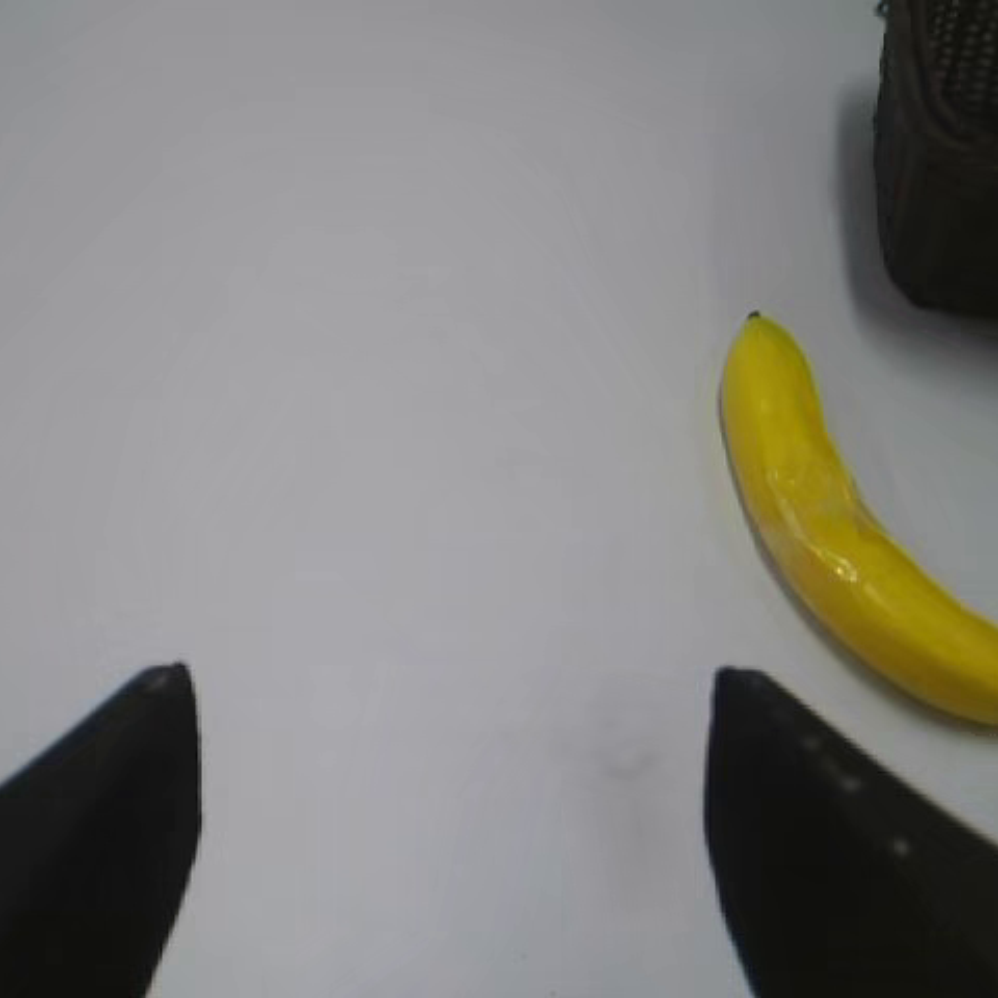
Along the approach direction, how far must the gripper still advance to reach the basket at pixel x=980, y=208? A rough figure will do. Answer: 32 cm
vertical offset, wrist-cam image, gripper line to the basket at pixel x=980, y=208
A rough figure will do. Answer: up 3 cm
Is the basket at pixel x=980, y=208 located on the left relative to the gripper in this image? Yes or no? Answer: no
